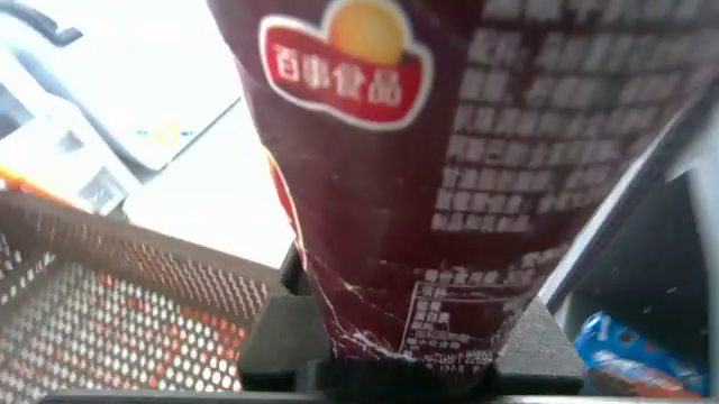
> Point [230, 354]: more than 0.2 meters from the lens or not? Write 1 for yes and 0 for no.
1
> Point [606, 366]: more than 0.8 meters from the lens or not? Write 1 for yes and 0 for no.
0
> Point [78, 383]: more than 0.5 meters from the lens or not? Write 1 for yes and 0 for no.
0
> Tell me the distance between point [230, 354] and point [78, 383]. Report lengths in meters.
approx. 0.141 meters
